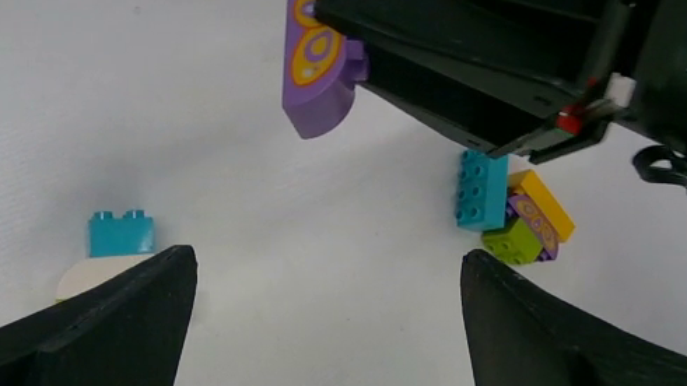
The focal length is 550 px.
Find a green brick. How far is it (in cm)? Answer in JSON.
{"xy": [515, 245], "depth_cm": 40.9}
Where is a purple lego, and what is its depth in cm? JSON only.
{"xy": [326, 63], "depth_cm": 16.1}
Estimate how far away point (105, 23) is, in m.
0.322
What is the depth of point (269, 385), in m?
0.333
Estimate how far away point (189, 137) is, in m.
0.335
